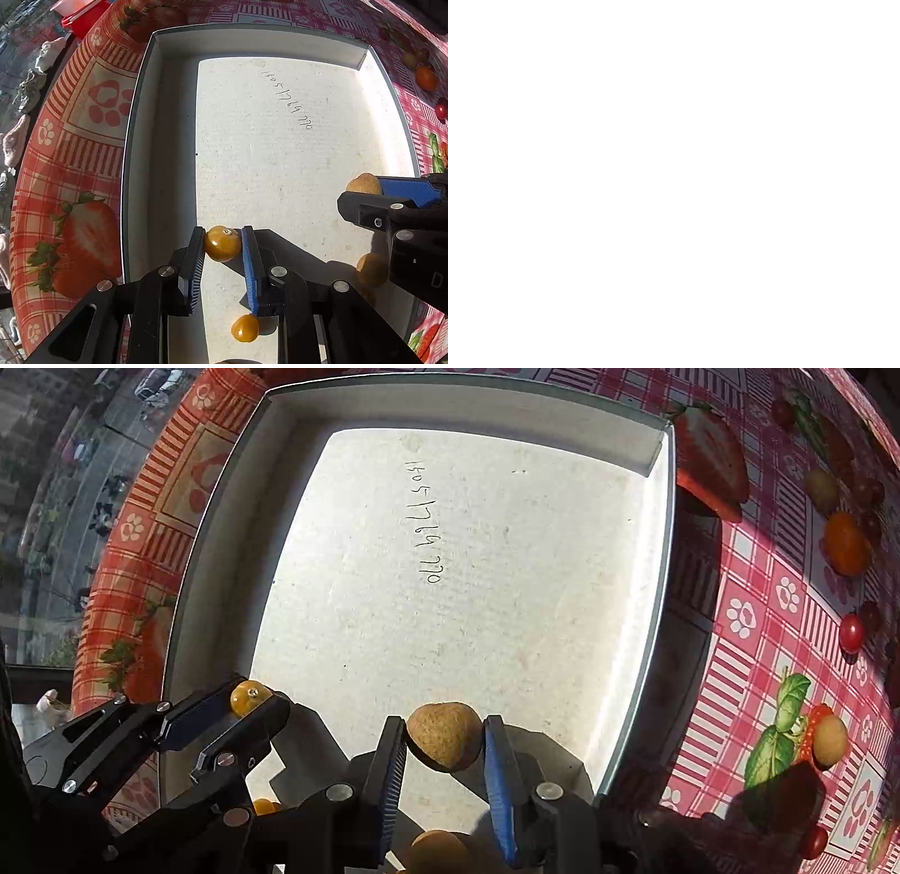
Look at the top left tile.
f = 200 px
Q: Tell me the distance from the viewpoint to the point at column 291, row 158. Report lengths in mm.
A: Roughly 141 mm from the viewpoint.
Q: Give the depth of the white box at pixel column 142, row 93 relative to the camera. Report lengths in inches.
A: About 5.0 in from the camera.
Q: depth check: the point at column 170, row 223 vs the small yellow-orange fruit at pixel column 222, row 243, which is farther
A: The point at column 170, row 223 is deeper.
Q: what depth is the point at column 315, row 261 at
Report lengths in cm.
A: The point at column 315, row 261 sits about 12.6 cm away.
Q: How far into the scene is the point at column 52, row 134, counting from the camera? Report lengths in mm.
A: 104 mm from the camera.
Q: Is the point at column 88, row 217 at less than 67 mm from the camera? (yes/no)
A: no
